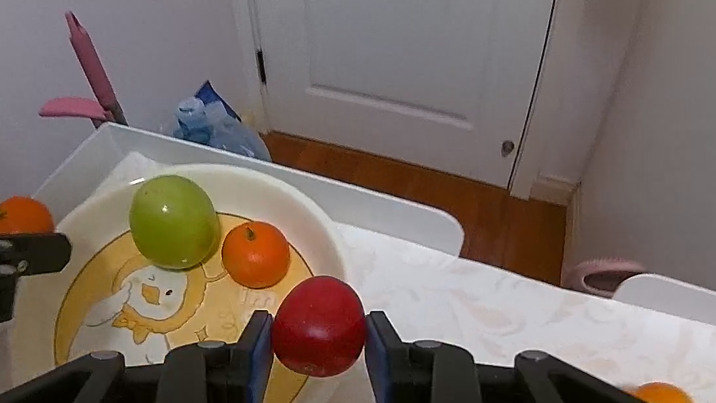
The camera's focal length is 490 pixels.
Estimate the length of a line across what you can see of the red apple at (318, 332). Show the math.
Real size ~ 3.1 cm
Edge pixels: (307, 375), (334, 277)
Size in pixels = sqrt((334 - 307)**2 + (375 - 277)**2) = 102 px
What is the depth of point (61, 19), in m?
0.76
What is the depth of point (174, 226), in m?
0.27
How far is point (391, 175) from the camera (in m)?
1.43
